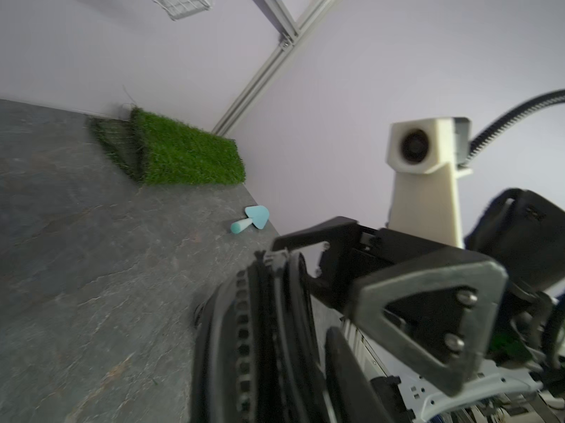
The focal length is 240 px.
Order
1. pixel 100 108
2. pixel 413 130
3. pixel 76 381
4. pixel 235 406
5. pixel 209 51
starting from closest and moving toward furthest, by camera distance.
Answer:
1. pixel 235 406
2. pixel 413 130
3. pixel 76 381
4. pixel 100 108
5. pixel 209 51

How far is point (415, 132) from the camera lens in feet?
0.437

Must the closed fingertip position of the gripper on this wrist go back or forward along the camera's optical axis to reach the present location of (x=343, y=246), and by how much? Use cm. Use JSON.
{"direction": "forward", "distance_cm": 7.9}

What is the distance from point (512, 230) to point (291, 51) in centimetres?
73.6

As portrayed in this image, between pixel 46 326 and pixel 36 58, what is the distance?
372 millimetres

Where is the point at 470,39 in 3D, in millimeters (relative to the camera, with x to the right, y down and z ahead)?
(460, -394, 574)

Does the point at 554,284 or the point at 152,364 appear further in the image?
the point at 152,364

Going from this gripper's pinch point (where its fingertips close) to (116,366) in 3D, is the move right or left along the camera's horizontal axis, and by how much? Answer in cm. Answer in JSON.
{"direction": "left", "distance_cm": 19.1}

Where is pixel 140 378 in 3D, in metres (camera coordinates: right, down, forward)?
(-0.169, 0.186, 0.286)

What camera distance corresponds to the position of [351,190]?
71.1 cm

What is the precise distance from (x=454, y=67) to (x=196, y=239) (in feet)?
2.394

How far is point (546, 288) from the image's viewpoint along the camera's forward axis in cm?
14.7

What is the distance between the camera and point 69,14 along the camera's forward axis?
13.85 inches

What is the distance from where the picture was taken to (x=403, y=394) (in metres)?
0.422

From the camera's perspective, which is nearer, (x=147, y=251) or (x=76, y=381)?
(x=76, y=381)

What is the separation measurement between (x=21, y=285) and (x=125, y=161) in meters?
0.245

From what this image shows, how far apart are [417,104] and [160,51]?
62.6cm

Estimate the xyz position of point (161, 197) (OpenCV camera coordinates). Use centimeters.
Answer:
(-24.1, -2.6, 47.7)

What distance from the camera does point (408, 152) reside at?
0.461 ft

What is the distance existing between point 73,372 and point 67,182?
249mm

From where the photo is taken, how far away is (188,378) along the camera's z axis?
324 millimetres

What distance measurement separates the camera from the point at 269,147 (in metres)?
0.782

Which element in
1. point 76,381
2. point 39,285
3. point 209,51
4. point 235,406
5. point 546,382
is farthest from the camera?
point 209,51

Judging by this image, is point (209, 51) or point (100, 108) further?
point (209, 51)

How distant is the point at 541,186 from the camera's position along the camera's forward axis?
1.851 feet

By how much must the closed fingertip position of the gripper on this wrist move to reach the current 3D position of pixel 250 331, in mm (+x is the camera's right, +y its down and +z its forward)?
(-10, -17, -28)

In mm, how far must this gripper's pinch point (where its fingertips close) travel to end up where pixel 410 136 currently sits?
124
